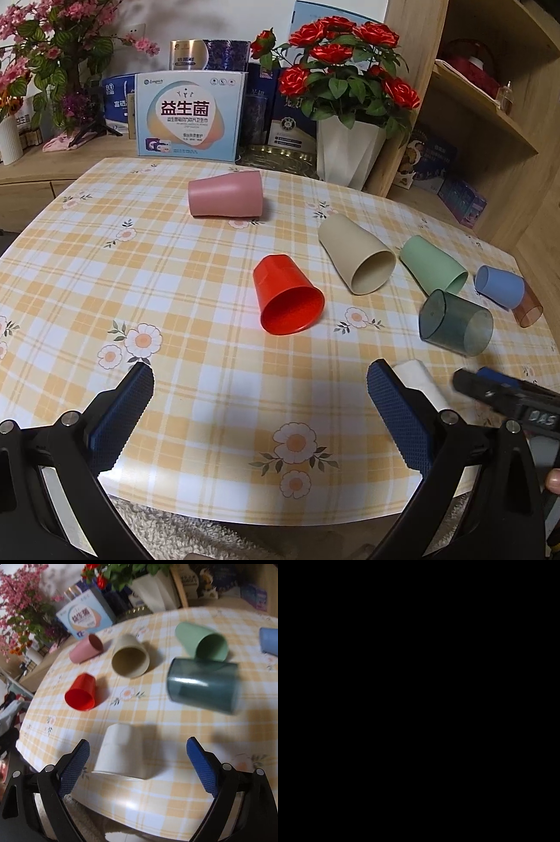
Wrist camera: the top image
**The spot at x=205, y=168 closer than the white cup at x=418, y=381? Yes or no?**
No.

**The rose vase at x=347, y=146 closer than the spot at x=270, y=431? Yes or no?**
No.

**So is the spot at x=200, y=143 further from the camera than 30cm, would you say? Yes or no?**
Yes.

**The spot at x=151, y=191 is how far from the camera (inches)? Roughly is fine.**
16in, roughly.

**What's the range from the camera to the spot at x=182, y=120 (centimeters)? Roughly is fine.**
About 53cm from the camera.

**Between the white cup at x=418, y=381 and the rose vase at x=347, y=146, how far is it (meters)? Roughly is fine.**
It's about 0.48m.

